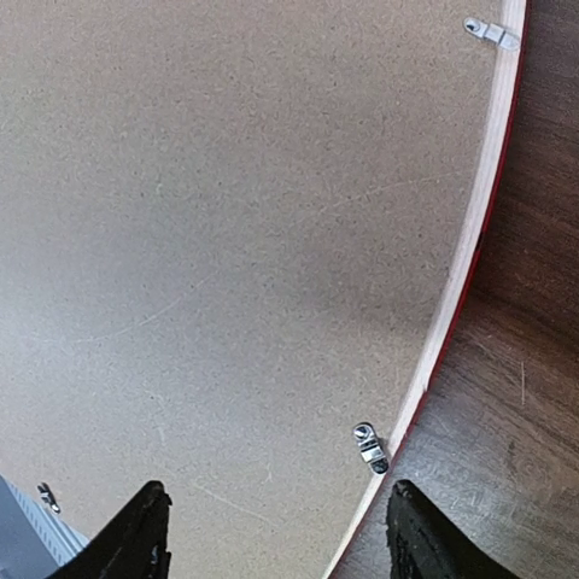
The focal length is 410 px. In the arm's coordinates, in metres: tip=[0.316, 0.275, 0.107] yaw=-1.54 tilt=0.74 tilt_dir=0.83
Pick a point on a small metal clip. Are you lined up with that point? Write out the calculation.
Small metal clip: at (366, 437)
Spot straight below the gripper: (375, 435)
Error right in the image ≈ -0.004 m
Error up in the image ≈ -0.002 m
Image right, in the arm's axes = (cos(yaw), sin(yaw)) = (cos(-1.54), sin(-1.54)) = (0.031, -1.000)
Image up, in the arm's axes = (-sin(yaw), cos(yaw)) = (1.000, 0.031)
Move = error right · image right + error up · image up = -0.004 · (0.031, -1.000) + (-0.002) · (1.000, 0.031) = (-0.002, 0.004) m
New position = tip + move = (0.316, 0.275) + (-0.002, 0.004) = (0.314, 0.279) m
Length of the move = √((-0.002)² + 0.004²) = 0.004 m
Lined up (within 0.02 m)? 0.004 < 0.02, so yes
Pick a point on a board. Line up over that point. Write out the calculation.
Board: at (205, 252)
Spot straight below the gripper: (375, 435)
Error right in the image ≈ -0.059 m
Error up in the image ≈ 0.074 m
Image right, in the arm's axes = (cos(yaw), sin(yaw)) = (cos(-1.54), sin(-1.54)) = (0.031, -1.000)
Image up, in the arm's axes = (-sin(yaw), cos(yaw)) = (1.000, 0.031)
Move = error right · image right + error up · image up = -0.059 · (0.031, -1.000) + 0.074 · (1.000, 0.031) = (0.072, 0.061) m
New position = tip + move = (0.316, 0.275) + (0.072, 0.061) = (0.388, 0.336) m
Length of the move = √(0.072² + 0.061²) = 0.094 m
Lined up already (within 0.02 m)? 0.094 ≥ 0.02, so no
